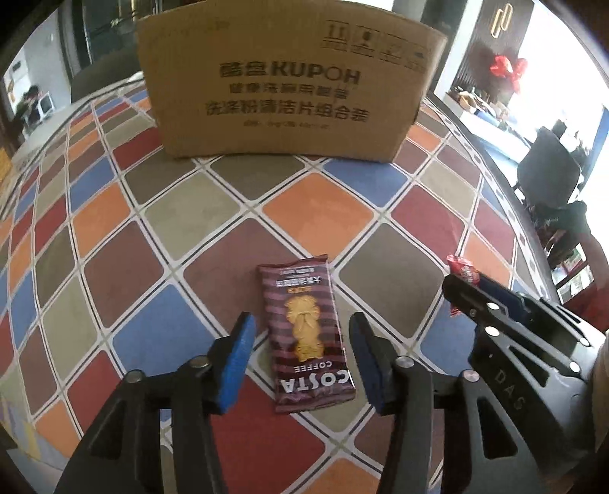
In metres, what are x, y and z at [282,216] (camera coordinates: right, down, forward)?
(-0.015, -0.032, 0.173)

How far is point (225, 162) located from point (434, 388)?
224mm

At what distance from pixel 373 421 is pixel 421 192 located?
0.204m

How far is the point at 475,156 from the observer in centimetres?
27.3

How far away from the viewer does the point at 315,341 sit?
0.413 ft

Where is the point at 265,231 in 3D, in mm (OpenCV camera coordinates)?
(-26, -19, 165)

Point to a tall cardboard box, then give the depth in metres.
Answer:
(289, 82), 0.136 metres

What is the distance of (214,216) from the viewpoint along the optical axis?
16.8 centimetres

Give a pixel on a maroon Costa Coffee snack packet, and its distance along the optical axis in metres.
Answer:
(307, 337), 0.126 metres

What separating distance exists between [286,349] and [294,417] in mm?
41

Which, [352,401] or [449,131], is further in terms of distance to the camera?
[449,131]

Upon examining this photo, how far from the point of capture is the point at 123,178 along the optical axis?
0.182 meters

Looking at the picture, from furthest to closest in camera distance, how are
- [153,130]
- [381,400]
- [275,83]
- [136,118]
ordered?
[136,118] > [153,130] > [275,83] > [381,400]

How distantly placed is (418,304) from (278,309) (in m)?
0.097

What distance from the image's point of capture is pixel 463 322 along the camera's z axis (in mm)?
144

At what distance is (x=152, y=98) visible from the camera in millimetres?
128

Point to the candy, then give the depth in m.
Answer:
(463,268), 0.131 m

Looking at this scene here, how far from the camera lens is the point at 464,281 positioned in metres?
0.116

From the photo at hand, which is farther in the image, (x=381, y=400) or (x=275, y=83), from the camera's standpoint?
(x=275, y=83)

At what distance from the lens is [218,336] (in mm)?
128
